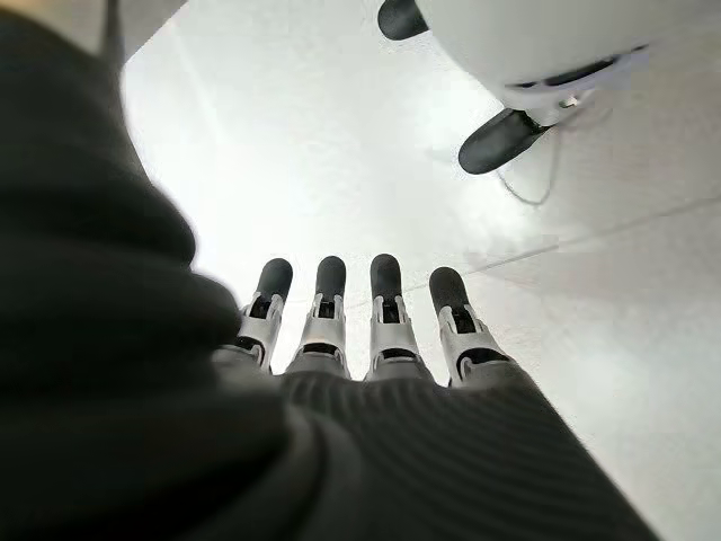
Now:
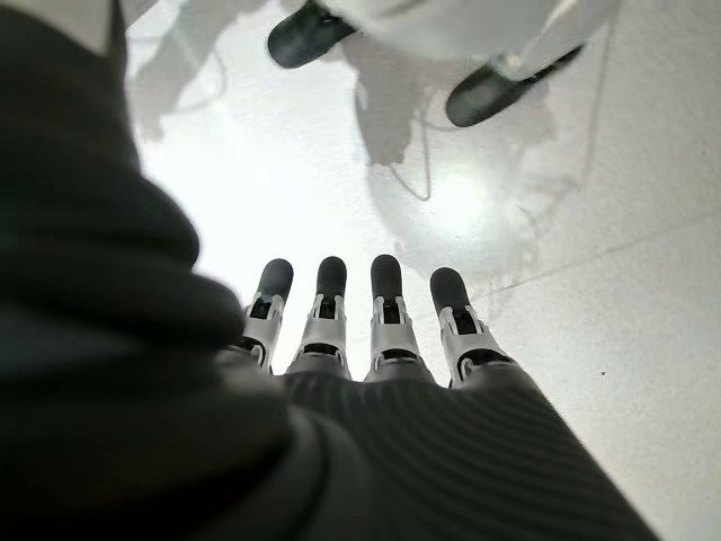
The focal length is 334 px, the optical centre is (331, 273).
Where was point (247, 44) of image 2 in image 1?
[260, 65]
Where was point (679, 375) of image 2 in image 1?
[623, 393]
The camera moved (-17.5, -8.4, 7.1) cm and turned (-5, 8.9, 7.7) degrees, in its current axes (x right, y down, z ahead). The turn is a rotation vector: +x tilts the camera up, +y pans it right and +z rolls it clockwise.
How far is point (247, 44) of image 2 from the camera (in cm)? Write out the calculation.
Match in image 1: (260, 65)
Lens distortion: small
With the camera's turn undone = (260, 65) rotated by (5, -8.9, -7.7) degrees = (164, 26)
Parallax in x = 164 - 247 = -83 px
Pixels from centre = 164 - 331 = -167 px
Depth = (focal length × move right - pixels from centre × move ahead) / parallax = (334 × (-17.5) - (-167) × 7.1) / (-83) = (-5845 - (-1185.7)) / (-83) = -4659.3 / (-83) = 56.1 cm
